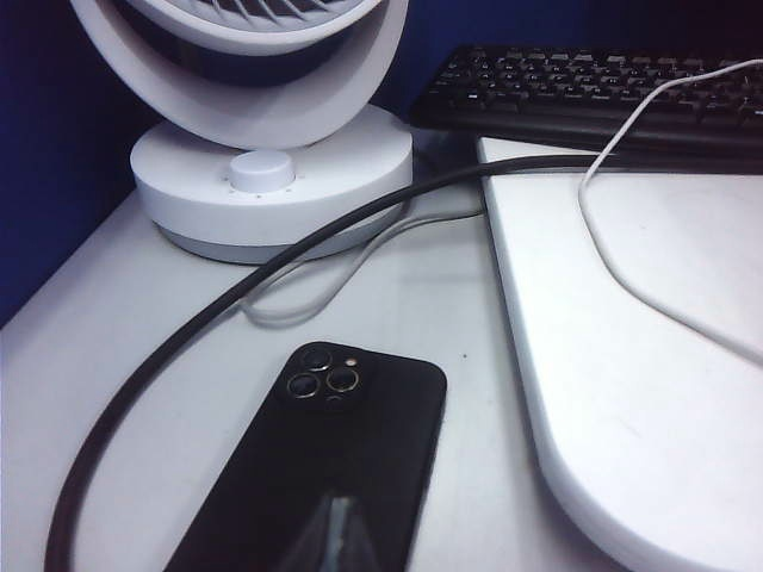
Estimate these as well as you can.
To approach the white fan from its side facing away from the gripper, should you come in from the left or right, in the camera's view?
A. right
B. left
B. left
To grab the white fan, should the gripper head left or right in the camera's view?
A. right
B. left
B. left
